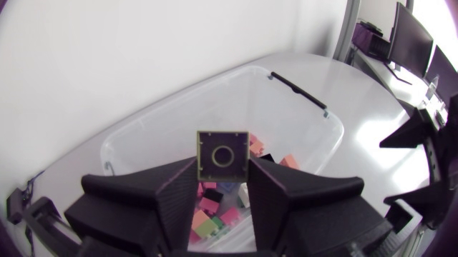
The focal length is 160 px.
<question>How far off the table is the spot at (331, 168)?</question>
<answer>0.000 m</answer>
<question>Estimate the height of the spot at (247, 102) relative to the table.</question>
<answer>0.111 m</answer>
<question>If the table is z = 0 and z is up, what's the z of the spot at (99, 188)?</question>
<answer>0.278 m</answer>
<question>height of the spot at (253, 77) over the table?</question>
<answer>0.162 m</answer>
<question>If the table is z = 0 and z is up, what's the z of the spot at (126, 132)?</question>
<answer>0.175 m</answer>
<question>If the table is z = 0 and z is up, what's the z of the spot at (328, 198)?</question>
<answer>0.277 m</answer>
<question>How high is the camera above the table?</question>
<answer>0.319 m</answer>
